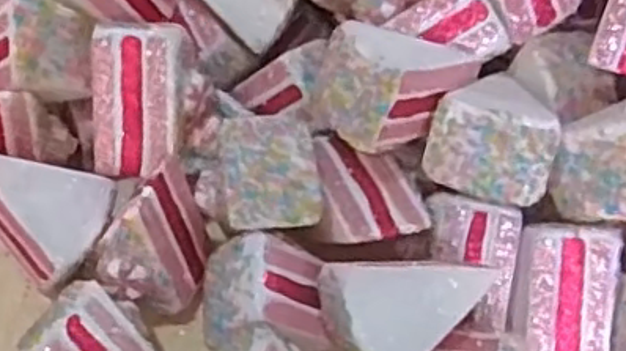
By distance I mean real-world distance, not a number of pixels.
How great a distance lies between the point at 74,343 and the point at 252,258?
106mm

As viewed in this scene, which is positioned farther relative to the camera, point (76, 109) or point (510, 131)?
point (76, 109)

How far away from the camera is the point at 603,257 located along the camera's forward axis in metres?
0.531

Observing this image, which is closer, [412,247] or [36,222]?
[36,222]

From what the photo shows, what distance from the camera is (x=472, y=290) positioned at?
47.3 centimetres

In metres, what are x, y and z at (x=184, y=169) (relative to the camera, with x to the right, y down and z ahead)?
(-0.080, -0.004, 0.542)

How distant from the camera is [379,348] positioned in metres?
0.463

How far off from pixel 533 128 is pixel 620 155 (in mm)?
48

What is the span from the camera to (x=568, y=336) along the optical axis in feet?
1.748

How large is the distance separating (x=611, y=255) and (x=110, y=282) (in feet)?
0.954

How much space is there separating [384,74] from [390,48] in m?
0.021

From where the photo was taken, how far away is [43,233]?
0.489 meters

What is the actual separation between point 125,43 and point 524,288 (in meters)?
0.277

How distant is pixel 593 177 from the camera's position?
514 mm

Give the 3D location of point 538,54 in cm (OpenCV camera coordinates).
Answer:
(13.8, -7.5, 56.2)

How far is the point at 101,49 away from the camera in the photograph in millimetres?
506

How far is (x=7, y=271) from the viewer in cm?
53.9

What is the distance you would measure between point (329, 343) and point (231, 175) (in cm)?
11.1

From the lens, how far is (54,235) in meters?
0.489

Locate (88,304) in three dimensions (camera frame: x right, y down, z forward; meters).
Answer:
(-0.119, 0.069, 0.459)
